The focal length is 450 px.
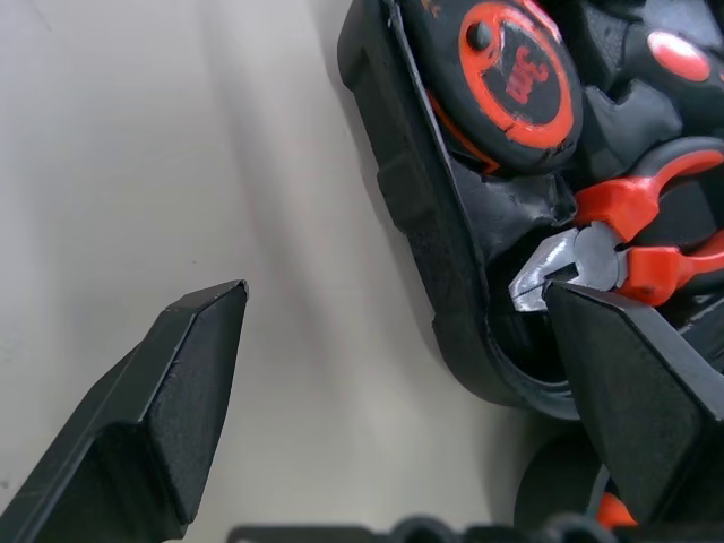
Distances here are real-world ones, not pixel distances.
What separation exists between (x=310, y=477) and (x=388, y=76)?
4.11 inches

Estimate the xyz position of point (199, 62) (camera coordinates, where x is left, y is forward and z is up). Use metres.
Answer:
(0.045, 0.125, 0.059)

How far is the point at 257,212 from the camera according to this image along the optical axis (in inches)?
4.82

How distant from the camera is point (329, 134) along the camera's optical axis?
0.453 ft

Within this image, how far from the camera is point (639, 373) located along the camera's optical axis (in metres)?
0.07

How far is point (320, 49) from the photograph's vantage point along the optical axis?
0.14 metres

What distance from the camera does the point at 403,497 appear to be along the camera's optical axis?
12.2cm

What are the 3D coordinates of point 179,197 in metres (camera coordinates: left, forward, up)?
(0.047, 0.114, 0.019)

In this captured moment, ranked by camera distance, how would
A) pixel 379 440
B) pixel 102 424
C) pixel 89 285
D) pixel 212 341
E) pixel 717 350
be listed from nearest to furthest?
pixel 102 424, pixel 212 341, pixel 89 285, pixel 379 440, pixel 717 350

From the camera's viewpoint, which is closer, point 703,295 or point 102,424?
point 102,424

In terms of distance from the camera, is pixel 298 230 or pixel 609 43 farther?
pixel 609 43

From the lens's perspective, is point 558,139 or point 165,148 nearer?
point 165,148

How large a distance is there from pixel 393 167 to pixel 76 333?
8.7cm

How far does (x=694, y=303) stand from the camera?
0.506ft

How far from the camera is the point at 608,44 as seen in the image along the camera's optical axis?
0.532ft

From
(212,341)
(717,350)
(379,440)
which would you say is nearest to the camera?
(212,341)

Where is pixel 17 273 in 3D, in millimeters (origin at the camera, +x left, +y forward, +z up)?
(75, 97, 0)

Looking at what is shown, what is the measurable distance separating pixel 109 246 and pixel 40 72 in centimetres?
4.6

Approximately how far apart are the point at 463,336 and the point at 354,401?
35 mm

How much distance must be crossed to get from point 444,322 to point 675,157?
4.64 inches

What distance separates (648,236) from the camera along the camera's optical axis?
0.522ft

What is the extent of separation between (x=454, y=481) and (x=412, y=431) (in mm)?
20

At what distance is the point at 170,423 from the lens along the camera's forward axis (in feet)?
0.21
